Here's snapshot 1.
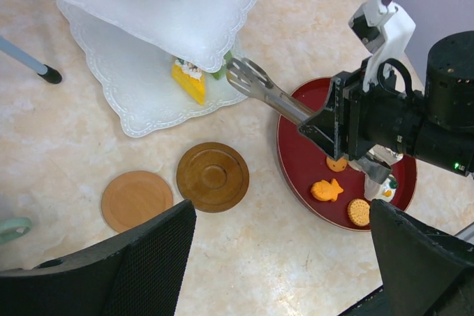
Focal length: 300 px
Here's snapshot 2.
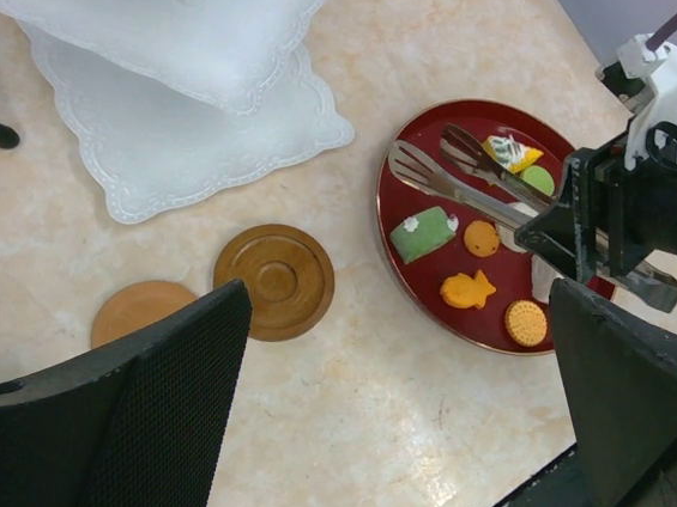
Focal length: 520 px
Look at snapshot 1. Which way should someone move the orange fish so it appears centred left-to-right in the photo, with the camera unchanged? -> left
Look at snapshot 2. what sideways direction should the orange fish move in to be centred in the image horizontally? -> left
